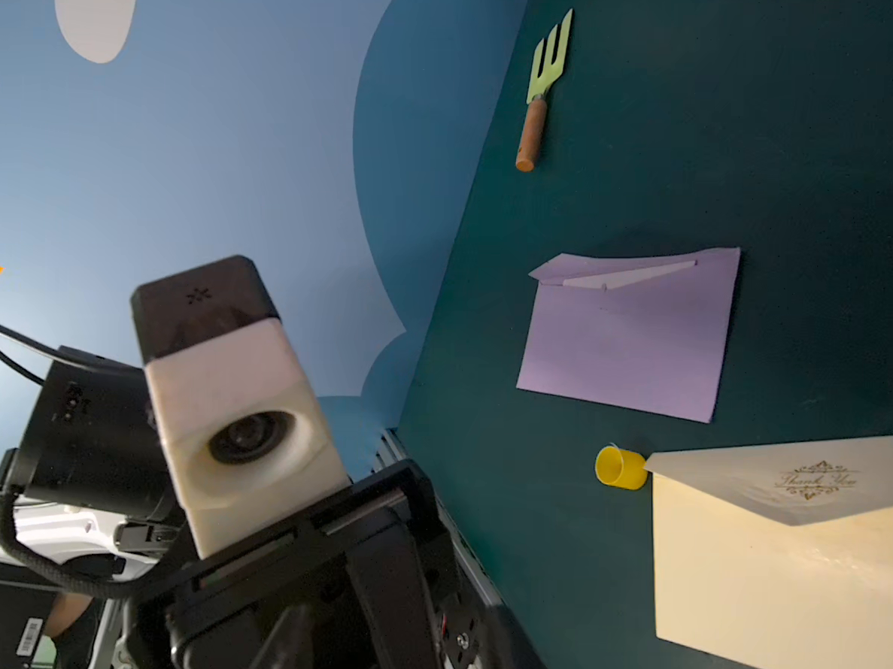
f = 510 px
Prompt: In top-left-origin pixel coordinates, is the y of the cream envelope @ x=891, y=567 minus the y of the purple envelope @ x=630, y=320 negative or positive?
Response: positive

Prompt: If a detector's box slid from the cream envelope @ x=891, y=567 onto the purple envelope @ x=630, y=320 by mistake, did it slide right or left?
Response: left

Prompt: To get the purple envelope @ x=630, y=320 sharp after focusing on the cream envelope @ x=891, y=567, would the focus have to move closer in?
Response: no

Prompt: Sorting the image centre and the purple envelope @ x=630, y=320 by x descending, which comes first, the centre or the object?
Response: the object

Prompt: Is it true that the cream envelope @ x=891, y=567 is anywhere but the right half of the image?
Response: no

